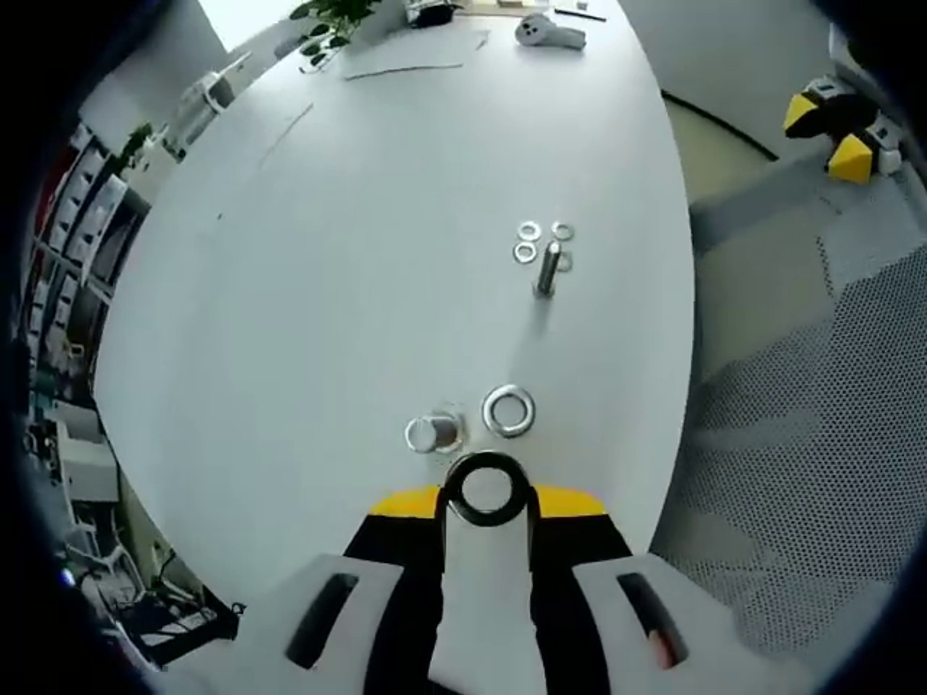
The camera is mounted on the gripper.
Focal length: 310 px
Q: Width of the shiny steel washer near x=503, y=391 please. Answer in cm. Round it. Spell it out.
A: Four centimetres
